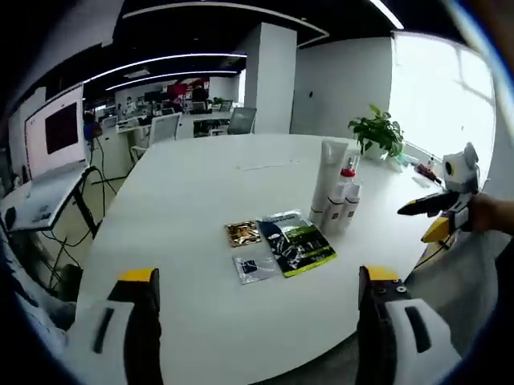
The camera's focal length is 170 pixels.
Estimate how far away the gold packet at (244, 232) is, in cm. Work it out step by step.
Actual span ≈ 6.1 cm
Endpoints: (228, 236), (257, 230)
Span in pixels = sqrt((257 - 228)^2 + (236 - 230)^2) = 30 px
Distance = focal length * actual span / span in pixels = 170 * 6.1 / 30 = 34.6 cm
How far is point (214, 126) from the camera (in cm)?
251.4
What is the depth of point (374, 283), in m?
0.067
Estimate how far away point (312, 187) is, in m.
0.526
